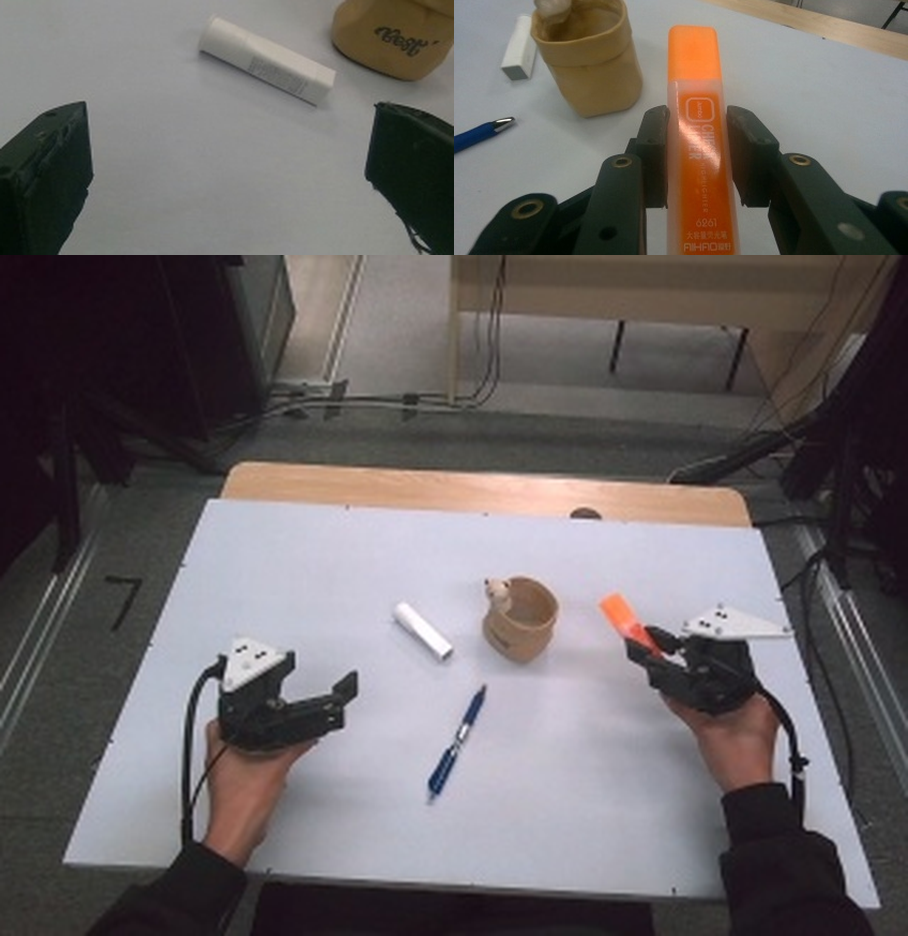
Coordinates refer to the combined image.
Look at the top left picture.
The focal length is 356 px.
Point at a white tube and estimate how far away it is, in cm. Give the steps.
Position in the image: (268, 61)
Edge pixels: (202, 31), (328, 90)
Size in pixels = √((328 - 202)² + (90 - 31)²) = 139 px
Actual size ≈ 8.8 cm
Distance from the camera = focal length × actual size / size in pixels = 356 × 8.8 / 139 = 22.5 cm
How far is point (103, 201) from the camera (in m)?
0.17
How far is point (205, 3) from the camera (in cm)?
28.8
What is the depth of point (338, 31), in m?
0.27
